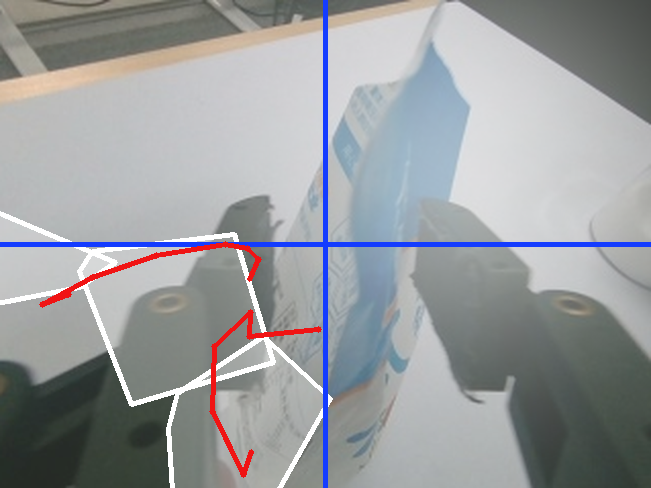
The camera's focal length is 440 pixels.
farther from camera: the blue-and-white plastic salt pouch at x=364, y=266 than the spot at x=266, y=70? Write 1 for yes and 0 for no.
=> 0
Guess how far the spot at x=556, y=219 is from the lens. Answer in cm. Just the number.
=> 35.2
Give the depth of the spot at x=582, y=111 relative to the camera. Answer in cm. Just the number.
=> 47.5
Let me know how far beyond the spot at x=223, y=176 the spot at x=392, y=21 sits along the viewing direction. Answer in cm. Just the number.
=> 20.4
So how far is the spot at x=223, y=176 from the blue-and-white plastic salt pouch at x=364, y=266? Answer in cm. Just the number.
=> 21.7
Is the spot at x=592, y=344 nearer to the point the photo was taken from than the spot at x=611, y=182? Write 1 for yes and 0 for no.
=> 1
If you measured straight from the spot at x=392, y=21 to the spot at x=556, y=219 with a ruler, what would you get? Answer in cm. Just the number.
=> 29.4
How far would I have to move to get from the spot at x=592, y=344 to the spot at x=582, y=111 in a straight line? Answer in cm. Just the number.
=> 49.7
